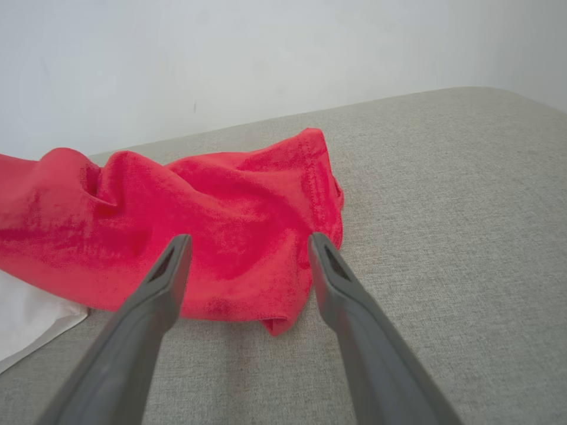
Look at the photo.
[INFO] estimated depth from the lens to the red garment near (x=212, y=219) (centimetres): 19.3
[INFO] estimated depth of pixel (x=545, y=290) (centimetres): 16.5
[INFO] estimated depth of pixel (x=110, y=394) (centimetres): 5.3
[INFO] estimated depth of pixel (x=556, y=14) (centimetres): 57.9
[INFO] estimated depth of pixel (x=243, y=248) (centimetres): 19.1
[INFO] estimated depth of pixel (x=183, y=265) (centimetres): 9.7
